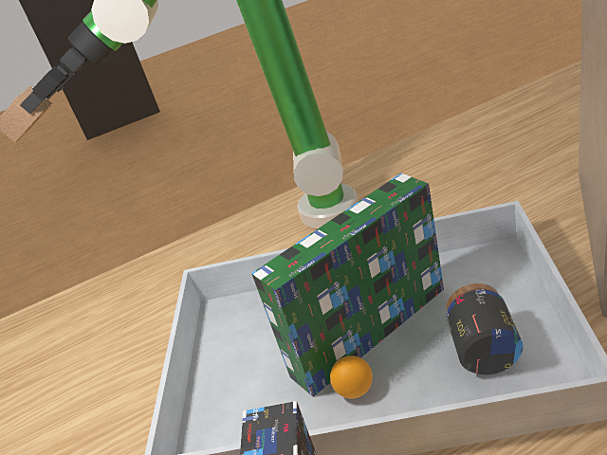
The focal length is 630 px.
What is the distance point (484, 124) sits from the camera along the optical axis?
57.28 inches

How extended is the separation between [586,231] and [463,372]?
1.237ft

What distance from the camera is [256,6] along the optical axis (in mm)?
1032

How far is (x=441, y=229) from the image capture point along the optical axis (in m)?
1.085

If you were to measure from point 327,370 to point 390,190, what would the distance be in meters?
0.281

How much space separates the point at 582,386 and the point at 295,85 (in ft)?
2.220

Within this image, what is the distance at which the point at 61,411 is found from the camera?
102.4 centimetres

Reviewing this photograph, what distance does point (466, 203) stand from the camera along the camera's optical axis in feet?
4.005

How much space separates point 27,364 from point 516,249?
2.924ft

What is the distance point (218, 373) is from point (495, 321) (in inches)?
17.38

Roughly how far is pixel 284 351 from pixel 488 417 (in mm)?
300

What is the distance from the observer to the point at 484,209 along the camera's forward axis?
1.065 m

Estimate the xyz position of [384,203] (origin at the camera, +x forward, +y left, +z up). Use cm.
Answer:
(90.0, -11.7, 3.5)

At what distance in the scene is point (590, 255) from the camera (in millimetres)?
1021

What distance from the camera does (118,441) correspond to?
0.945 metres

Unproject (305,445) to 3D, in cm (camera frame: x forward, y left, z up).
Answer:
(65.9, -0.3, -22.9)

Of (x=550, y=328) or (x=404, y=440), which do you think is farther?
(x=550, y=328)

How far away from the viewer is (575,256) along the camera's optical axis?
40.48 inches

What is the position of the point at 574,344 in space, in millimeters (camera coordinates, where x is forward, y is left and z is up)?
(872, -383, -166)
